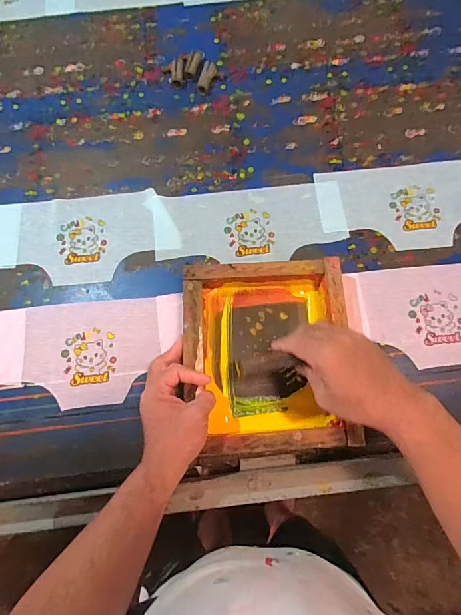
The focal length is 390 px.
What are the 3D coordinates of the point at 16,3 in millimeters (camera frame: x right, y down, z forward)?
(-439, -624, 797)

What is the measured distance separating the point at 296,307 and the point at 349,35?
57.2cm

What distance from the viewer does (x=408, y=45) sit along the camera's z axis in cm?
74.8

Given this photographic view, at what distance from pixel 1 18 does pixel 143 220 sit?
0.577 m

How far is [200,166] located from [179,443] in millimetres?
455

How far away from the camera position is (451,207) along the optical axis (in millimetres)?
633

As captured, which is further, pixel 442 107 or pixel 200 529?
pixel 200 529

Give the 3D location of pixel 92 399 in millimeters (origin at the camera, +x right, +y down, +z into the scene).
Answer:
(-193, 129, 545)

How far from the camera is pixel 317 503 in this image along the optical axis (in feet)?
4.320

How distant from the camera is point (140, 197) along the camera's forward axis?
2.103ft

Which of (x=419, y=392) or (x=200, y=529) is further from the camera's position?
(x=200, y=529)

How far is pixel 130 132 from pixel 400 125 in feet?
1.578

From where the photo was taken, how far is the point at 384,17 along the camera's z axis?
772 millimetres

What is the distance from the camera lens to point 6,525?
19.89 inches

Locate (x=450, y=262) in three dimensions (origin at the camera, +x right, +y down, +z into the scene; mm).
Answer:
(346, -71, 610)

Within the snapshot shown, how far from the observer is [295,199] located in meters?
0.640

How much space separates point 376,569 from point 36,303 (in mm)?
1359

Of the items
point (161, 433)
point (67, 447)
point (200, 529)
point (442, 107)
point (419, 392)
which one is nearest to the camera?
point (419, 392)

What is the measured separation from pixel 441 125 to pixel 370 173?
176mm

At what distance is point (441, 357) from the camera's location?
0.560 meters

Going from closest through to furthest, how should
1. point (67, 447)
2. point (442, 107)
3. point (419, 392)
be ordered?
point (419, 392), point (67, 447), point (442, 107)

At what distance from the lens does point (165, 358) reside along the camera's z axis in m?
0.517

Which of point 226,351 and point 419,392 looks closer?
point 419,392
